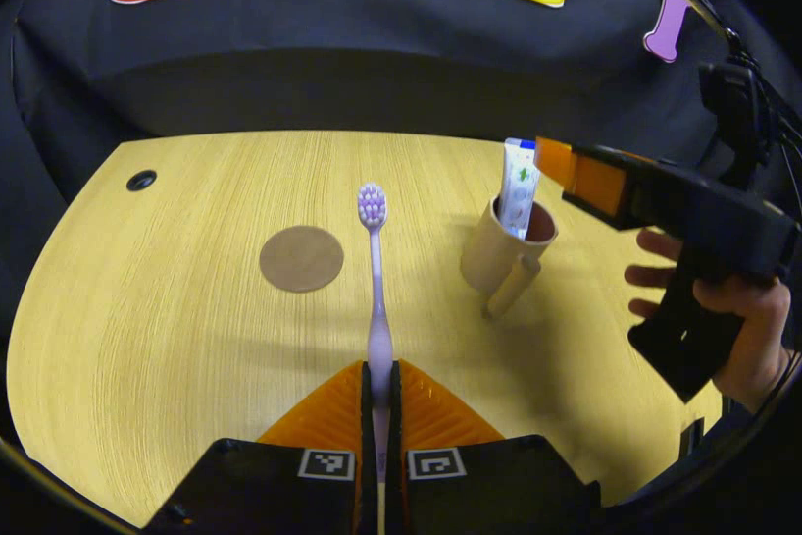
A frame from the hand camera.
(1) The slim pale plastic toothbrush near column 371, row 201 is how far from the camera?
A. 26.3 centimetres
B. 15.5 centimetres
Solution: B
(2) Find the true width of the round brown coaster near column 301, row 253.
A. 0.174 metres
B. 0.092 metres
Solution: B
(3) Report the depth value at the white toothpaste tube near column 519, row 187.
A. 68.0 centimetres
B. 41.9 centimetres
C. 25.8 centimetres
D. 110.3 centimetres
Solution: C
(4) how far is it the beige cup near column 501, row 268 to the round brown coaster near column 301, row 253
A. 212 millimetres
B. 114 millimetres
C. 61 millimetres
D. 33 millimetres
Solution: A
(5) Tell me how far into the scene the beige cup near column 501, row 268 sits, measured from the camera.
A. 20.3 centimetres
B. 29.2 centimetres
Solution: B
